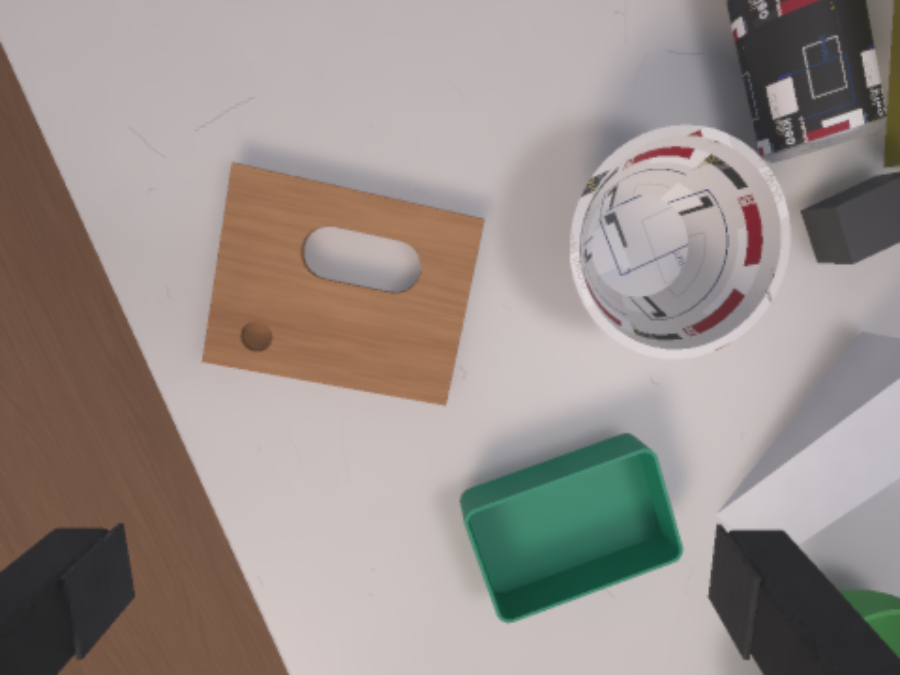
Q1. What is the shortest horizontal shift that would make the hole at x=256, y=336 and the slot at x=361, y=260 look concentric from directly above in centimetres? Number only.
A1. 6.2

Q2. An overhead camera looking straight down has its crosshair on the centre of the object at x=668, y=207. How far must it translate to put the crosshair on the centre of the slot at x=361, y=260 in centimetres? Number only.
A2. 14.0

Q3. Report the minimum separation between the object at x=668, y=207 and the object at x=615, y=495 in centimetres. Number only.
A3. 5.4

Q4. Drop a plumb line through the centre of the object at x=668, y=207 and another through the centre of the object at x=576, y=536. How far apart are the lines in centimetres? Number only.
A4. 14.8

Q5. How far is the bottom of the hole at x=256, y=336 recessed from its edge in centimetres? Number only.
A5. 0.6

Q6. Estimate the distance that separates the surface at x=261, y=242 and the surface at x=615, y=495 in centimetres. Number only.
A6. 22.4

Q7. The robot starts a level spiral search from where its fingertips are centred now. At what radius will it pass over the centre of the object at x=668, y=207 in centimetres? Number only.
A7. 13.1

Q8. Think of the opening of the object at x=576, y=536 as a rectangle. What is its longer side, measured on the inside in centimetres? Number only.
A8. 9.8

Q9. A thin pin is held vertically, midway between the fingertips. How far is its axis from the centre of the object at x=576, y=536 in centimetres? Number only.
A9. 11.7

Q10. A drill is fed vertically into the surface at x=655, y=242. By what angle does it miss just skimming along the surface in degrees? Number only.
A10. 90

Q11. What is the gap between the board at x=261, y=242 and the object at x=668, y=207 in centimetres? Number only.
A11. 4.4

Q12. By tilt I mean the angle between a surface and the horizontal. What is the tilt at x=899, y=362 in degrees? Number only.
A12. 89

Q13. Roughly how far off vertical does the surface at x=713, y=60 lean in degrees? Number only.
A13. 90

